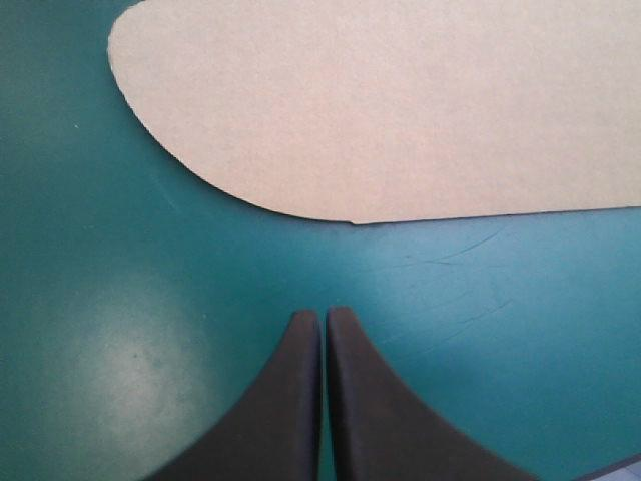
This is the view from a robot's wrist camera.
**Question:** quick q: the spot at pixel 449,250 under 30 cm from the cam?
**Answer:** Yes

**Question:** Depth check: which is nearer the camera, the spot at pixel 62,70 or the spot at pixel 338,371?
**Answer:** The closer one is the spot at pixel 338,371.

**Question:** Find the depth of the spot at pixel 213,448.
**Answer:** Depth: 7 cm.

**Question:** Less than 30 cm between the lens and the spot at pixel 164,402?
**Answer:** Yes

